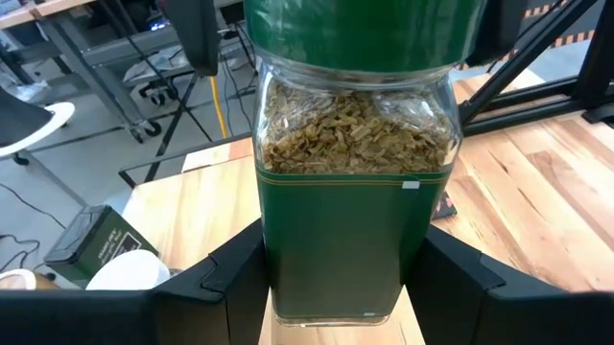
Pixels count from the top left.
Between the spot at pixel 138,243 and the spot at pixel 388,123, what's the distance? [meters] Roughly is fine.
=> Roughly 0.31 m
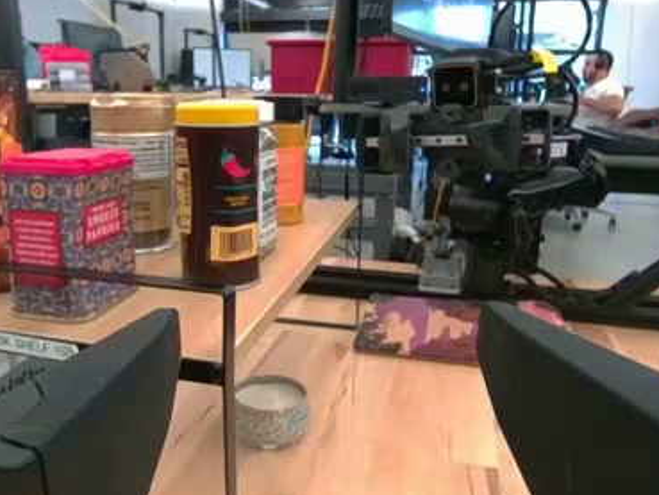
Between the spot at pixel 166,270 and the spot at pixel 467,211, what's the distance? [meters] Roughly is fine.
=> Roughly 0.44 m
